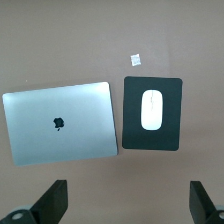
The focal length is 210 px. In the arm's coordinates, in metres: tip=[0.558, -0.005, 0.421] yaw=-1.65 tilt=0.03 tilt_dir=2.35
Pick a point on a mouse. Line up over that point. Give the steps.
Mouse: pixel (151, 110)
Spot straight below the gripper: (142, 112)
Gap right in the image ≈ 0.028 m
Gap up in the image ≈ 0.005 m
Image right, in the arm's axes = (cos(yaw), sin(yaw)) = (cos(-1.65), sin(-1.65)) = (-0.079, -0.997)
Image up, in the arm's axes = (-sin(yaw), cos(yaw)) = (0.997, -0.079)
Move = gap right × image right + gap up × image up = 0.028 × (-0.079, -0.997) + 0.005 × (0.997, -0.079) = (0.003, -0.028) m
New position = tip + move = (0.558, -0.005) + (0.003, -0.028) = (0.561, -0.033) m
Distance to move = √(0.003² + (-0.028)²) = 0.028 m
Already lined up (within 0.02 m)? 0.028 ≥ 0.02, so no
